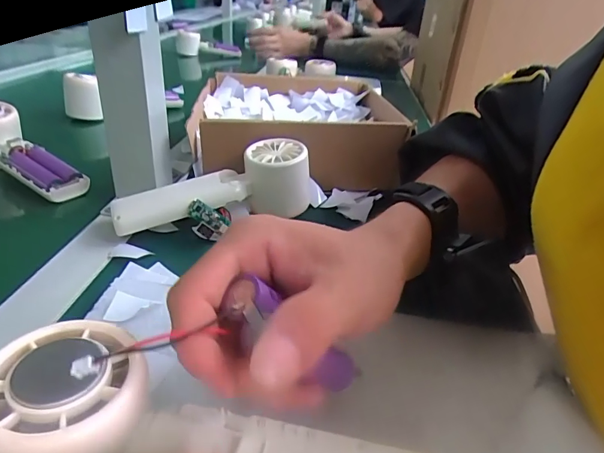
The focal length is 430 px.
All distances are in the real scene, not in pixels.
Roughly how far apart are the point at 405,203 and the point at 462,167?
3.64 inches

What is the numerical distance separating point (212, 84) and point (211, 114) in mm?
70

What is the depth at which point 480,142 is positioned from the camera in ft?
1.054

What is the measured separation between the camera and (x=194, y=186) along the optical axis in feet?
1.170

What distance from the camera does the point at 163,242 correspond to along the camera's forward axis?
0.339m

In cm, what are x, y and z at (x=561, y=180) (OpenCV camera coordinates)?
(14.1, -2.5, 23.6)

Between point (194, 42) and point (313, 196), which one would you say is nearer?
point (313, 196)

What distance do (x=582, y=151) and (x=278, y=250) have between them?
17.6cm

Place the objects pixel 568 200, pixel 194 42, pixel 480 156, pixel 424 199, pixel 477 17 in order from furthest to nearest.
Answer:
pixel 194 42 > pixel 477 17 > pixel 480 156 > pixel 424 199 > pixel 568 200

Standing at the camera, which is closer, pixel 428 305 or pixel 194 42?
pixel 428 305

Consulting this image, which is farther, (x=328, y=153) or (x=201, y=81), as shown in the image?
(x=201, y=81)

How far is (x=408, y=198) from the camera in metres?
0.258

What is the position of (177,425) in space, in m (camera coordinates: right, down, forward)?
(-0.047, 0.076, 0.163)

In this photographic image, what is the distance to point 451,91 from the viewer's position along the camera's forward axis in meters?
0.680

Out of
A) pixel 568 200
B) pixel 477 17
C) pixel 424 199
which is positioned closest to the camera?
pixel 568 200

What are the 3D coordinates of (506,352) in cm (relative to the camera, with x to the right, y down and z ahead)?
(12.4, 7.6, 26.1)

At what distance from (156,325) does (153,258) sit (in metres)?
0.077

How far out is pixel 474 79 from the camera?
685 mm

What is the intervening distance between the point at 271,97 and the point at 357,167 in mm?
182

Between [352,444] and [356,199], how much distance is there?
0.277m

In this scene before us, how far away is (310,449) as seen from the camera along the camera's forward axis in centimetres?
16.4

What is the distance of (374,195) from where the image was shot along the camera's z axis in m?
0.419

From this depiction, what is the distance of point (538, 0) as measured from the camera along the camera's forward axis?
0.663m
